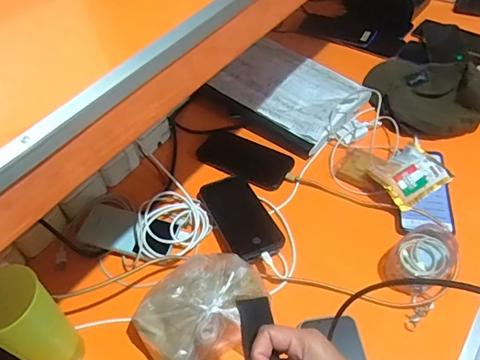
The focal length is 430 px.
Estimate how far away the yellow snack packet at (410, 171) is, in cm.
67.4
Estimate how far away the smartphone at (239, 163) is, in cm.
74.1
